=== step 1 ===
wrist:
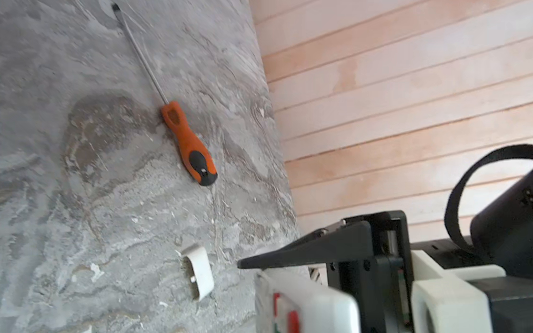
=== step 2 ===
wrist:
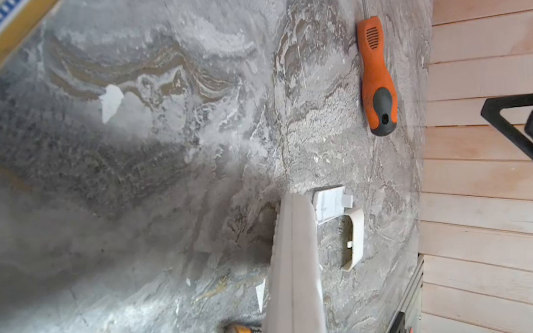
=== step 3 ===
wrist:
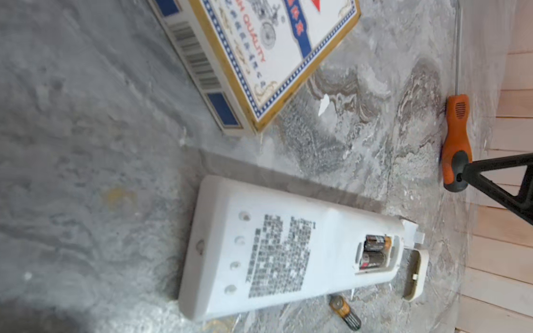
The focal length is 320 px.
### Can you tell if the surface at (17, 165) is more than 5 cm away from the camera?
yes

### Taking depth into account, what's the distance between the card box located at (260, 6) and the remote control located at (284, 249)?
8.7 cm or so.

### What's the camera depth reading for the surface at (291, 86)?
Maybe 13.0 cm.

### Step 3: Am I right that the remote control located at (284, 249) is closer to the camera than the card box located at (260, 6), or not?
no

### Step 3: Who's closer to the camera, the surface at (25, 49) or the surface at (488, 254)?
Closer: the surface at (25, 49)

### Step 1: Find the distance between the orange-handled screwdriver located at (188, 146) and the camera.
It's 39.7 cm away.

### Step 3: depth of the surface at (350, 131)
The depth is 20.2 cm.

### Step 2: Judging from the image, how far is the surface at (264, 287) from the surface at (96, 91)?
Somewhere around 13.8 cm.

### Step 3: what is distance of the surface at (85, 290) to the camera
About 9.9 cm from the camera.

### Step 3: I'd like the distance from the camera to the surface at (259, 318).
Depth: 15.7 cm.

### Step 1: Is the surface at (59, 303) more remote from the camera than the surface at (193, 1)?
no

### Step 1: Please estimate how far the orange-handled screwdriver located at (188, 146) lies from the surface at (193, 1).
It's about 23.7 cm.

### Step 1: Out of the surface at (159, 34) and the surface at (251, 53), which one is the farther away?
I think the surface at (251, 53).

